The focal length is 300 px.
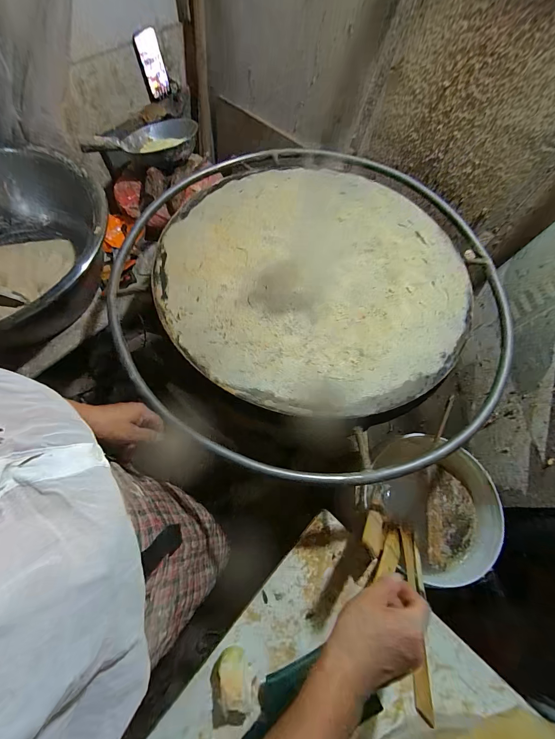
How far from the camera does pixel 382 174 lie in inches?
33.44

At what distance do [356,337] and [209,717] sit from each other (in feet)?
2.141

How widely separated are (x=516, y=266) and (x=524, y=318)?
5.78 inches

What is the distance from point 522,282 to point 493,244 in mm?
153

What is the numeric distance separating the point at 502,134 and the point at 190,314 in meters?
0.819

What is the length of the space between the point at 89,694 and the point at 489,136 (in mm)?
1106

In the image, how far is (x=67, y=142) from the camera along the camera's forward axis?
0.810 metres

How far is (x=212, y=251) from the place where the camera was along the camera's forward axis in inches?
24.01

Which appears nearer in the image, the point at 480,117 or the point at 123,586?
the point at 123,586

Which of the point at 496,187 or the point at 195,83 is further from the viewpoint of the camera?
the point at 195,83

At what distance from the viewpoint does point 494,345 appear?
2.753ft

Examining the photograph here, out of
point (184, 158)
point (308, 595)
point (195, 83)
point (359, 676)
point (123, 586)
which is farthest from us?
point (195, 83)

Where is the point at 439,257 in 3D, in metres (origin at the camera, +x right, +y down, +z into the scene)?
(0.348, -0.243, 0.662)

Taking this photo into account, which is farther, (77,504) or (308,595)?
(308,595)

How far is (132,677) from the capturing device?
212 millimetres

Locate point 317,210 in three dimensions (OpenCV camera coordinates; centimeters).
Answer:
(8.9, -35.7, 67.7)

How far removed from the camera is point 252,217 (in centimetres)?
65.9

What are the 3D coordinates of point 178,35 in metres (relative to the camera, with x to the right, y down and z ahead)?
(-0.341, -1.141, 1.015)

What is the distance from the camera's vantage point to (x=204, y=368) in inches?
19.75

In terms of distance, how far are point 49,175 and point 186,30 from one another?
2.291 ft

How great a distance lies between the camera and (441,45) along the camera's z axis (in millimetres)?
675

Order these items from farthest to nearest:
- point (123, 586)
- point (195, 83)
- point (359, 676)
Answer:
point (195, 83), point (359, 676), point (123, 586)

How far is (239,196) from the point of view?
685mm
